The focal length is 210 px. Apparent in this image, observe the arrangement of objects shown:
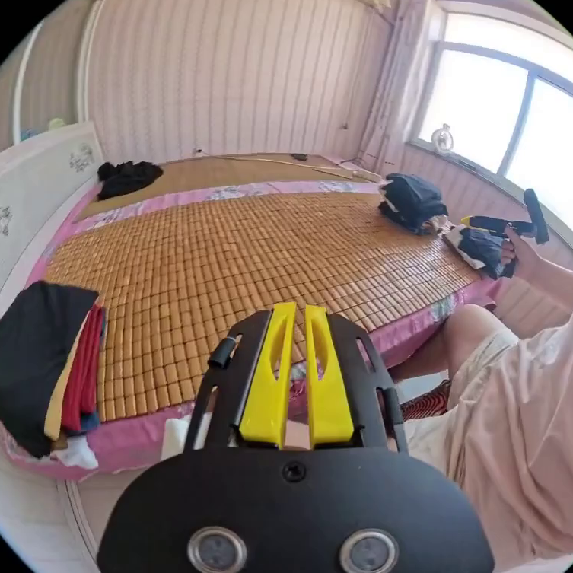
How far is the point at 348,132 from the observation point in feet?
6.942

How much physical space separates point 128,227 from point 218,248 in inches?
19.51

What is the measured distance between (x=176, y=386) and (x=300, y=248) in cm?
56.0

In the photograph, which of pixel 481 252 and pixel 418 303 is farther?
pixel 481 252

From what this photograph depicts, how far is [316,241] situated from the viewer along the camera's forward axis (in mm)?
783

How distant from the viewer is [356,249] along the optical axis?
78.0cm

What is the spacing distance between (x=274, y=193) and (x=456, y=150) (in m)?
2.053

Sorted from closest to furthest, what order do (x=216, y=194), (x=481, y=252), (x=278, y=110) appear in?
(x=481, y=252)
(x=216, y=194)
(x=278, y=110)

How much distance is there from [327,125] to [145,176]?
6.228 feet

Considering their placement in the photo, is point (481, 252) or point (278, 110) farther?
point (278, 110)

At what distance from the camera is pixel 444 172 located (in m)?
1.644

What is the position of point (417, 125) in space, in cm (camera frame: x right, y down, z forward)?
(143.6, -188.5, 176.9)

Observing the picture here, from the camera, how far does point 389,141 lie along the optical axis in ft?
6.238

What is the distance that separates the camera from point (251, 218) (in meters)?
0.872

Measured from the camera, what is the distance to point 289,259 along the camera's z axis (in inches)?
26.90

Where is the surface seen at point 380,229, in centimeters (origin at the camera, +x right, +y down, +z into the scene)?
(44.0, -27.8, 94.6)

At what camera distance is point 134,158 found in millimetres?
1487

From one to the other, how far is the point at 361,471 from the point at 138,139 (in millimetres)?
2337

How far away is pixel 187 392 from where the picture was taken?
361 mm

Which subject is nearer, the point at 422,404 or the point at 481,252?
the point at 422,404

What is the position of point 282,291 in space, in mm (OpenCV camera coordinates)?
(-11, 12, 578)

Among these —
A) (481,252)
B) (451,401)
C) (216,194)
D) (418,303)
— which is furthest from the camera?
(216,194)

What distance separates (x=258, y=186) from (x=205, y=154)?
107.3 cm
